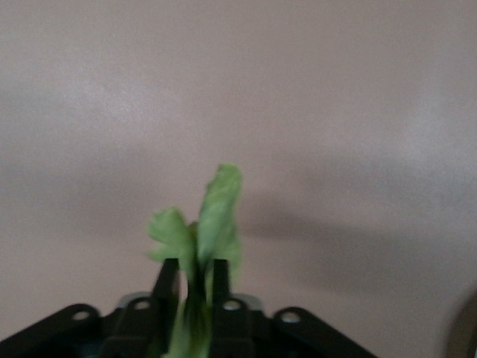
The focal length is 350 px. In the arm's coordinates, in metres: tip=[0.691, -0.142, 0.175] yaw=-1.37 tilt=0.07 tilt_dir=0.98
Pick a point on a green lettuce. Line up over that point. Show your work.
Green lettuce: at (207, 240)
Where the gripper would land: (196, 283)
Gap right in the image ≈ 0.005 m
Gap up in the image ≈ 0.021 m
Image right, in the arm's axes = (cos(yaw), sin(yaw)) = (cos(-1.37), sin(-1.37)) = (0.199, -0.980)
Image up, in the arm's axes = (-sin(yaw), cos(yaw)) = (0.980, 0.199)
Move = gap right · image right + gap up · image up = 0.005 · (0.199, -0.980) + 0.021 · (0.980, 0.199) = (0.022, -0.001) m
New position = tip + move = (0.691, -0.142) + (0.022, -0.001) = (0.713, -0.143) m
Distance to move = √(0.022² + (-0.001)²) = 0.022 m
Lined up before moving (within 0.02 m)? 0.022 ≥ 0.02, so no
